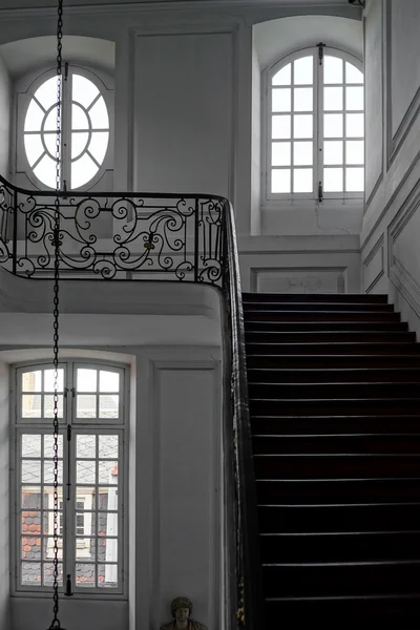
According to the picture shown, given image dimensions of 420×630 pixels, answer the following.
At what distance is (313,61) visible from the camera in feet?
36.9

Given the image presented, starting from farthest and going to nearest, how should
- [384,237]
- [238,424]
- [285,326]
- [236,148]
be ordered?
[236,148] → [384,237] → [285,326] → [238,424]

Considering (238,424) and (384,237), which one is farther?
(384,237)

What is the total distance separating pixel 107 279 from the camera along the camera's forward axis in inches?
325

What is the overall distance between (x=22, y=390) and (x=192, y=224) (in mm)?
3552

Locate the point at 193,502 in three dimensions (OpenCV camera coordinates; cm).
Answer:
(-22, 250, 1045)

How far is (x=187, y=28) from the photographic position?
1072 cm

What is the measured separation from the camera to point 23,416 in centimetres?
1139

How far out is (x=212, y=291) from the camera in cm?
819

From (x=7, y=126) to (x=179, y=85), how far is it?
9.03 ft

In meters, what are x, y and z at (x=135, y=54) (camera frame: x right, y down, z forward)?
(-1.02, -3.59, 10.80)

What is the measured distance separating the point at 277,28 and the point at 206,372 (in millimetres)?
4818

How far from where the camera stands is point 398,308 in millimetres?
7527

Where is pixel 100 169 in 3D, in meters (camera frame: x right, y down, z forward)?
(-1.60, -2.12, 11.43)

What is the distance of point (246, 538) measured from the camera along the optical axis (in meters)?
2.90

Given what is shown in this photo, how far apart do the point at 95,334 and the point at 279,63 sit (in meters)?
4.86

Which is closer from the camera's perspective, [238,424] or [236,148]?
[238,424]

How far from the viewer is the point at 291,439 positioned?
5180mm

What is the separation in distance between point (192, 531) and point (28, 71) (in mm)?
7131

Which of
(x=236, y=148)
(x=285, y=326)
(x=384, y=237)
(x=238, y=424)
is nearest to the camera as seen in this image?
(x=238, y=424)

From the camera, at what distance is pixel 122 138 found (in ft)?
35.2

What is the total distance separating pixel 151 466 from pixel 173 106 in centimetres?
488

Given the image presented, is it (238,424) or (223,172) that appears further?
(223,172)
